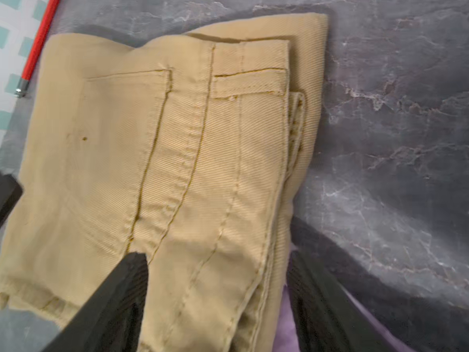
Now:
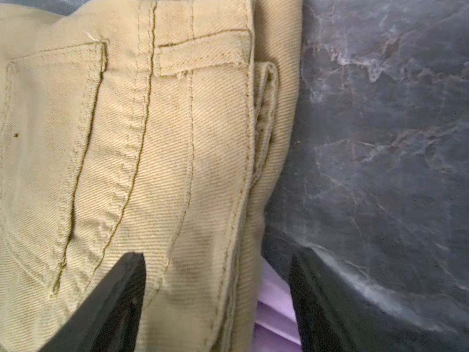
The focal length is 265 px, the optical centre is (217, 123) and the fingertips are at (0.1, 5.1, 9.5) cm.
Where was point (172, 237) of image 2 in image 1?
[223, 217]
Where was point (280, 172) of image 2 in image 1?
[305, 173]
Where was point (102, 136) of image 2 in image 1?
[166, 140]
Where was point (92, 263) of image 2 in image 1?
[159, 234]
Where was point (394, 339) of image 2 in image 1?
[390, 305]
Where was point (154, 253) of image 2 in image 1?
[209, 228]
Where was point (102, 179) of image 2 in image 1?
[166, 173]
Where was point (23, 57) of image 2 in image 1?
[99, 77]
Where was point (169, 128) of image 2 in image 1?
[221, 136]
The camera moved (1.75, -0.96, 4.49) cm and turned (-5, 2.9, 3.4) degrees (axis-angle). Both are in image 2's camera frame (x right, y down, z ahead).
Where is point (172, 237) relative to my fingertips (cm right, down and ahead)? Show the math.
In image 1: (223, 217)
Lens distortion: small
Corrected for the turn = (223, 217) rotated by (5, -2.9, -3.4) degrees = (214, 192)
Disparity in y = 192 - 237 = -45 px
Pixels from centre = 192 - 123 = 69 px
Depth = (focal length * move down - pixels from centre * move ahead) / disparity = (265 * (-0.96) - 69 * 4.49) / (-45) = (-254.4 - 309.81) / (-45) = -564.21 / (-45) = 12.5 cm
Right of the camera ≈ -2.1 cm
Down from the camera ≈ 5.0 cm
Offset = (right, down, depth) - fingertips = (-2.1, 5.0, 12.5) - (0.1, 5.1, 9.5) = (-2.2, -0.1, 3.0) cm
Is that point where the fingertips would close? no
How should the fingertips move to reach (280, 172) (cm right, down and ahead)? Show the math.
In image 1: (305, 173)
Lens distortion: small
Corrected for the turn = (305, 173) rotated by (5, -2.9, -3.4) degrees = (291, 144)
Disparity in y = 144 - 172 = -28 px
Pixels from centre = 144 - 123 = 21 px
Depth = (focal length * move down - pixels from centre * move ahead) / disparity = (265 * (-0.96) - 21 * 4.49) / (-28) = (-254.4 - 94.29) / (-28) = -348.69 / (-28) = 12.5 cm
Right of the camera ≈ 2.9 cm
Down from the camera ≈ 2.1 cm
Offset = (right, down, depth) - fingertips = (2.9, 2.1, 12.5) - (0.1, 5.1, 9.5) = (2.8, -3.0, 3.0) cm
Is that point where the fingertips would close? no
